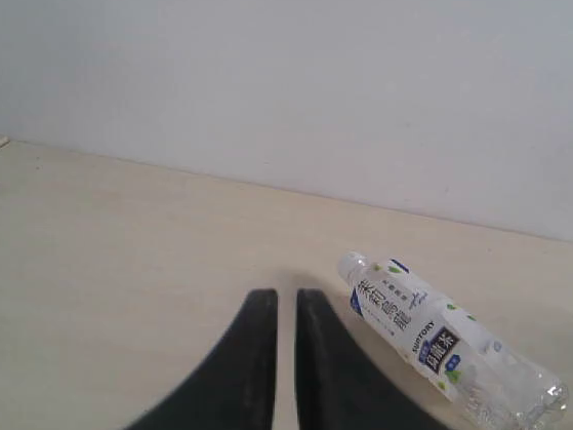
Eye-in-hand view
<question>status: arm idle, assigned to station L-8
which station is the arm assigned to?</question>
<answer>The arm is assigned to station L-8.</answer>
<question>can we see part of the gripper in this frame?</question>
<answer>Yes, its dark fingers show at the bottom of the frame.</answer>
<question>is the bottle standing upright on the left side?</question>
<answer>It's lying down, on the right.</answer>
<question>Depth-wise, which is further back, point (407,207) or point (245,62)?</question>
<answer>Point (407,207)</answer>
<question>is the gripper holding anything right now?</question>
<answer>No, nothing's in it.</answer>
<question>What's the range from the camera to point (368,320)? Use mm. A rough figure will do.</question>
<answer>452 mm</answer>
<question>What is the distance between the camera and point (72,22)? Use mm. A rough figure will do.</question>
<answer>608 mm</answer>
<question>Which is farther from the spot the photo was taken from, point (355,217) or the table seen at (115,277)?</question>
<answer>Point (355,217)</answer>
